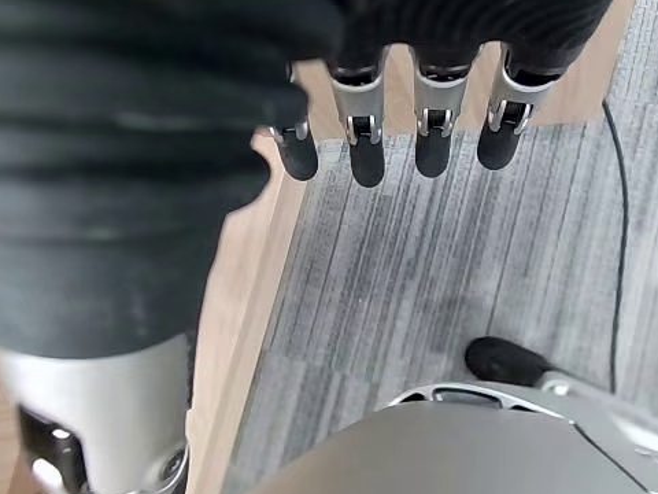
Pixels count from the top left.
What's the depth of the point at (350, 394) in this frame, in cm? Its depth is about 62.1 cm.
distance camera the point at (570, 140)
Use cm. About 57.8 cm.
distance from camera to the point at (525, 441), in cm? It's 17.5 cm away.
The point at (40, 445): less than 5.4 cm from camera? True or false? false
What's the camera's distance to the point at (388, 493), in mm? About 143 mm.
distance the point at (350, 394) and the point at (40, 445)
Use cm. 57.9 cm or so.
